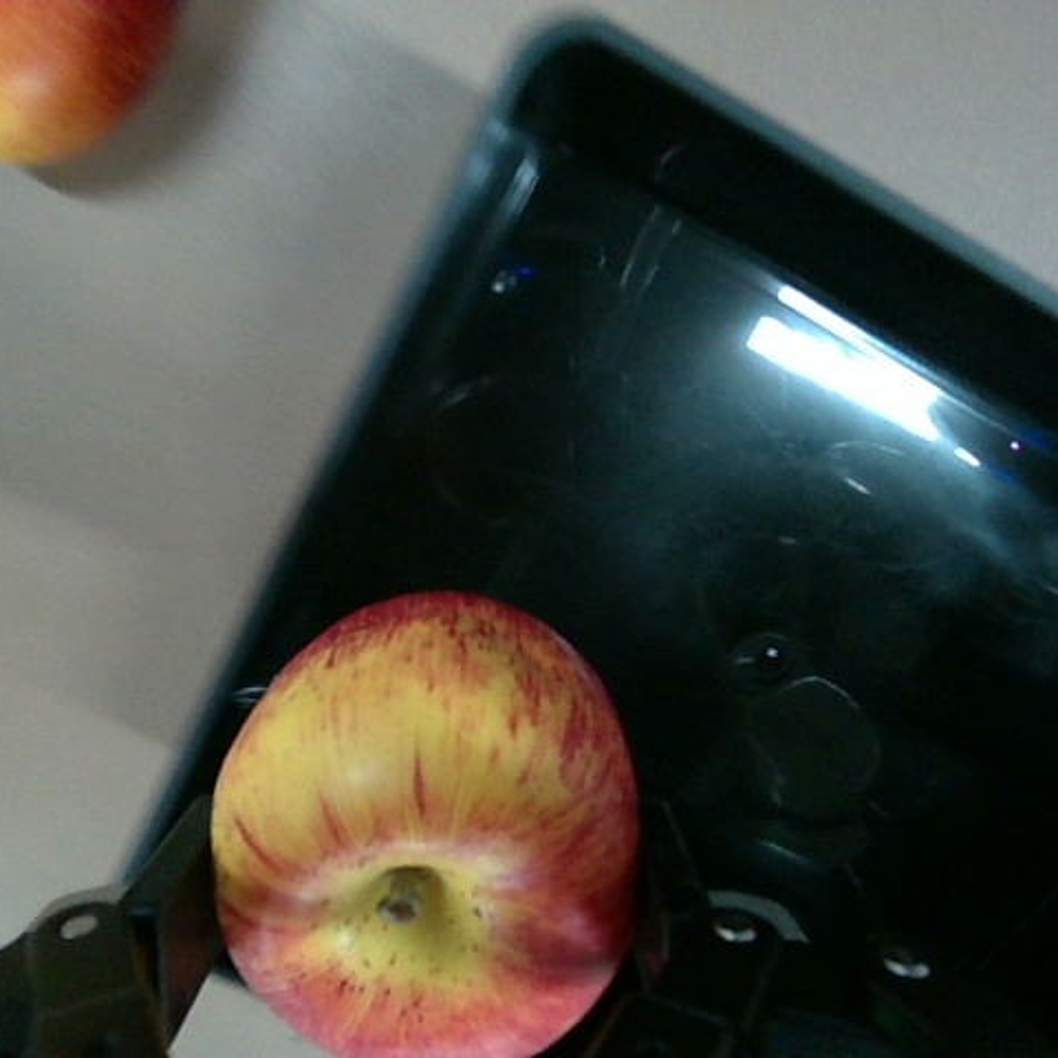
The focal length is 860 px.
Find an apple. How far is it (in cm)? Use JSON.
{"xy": [424, 772], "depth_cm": 11.9}
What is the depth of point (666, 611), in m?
0.292
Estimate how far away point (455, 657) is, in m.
0.130
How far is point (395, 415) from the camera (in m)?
0.275
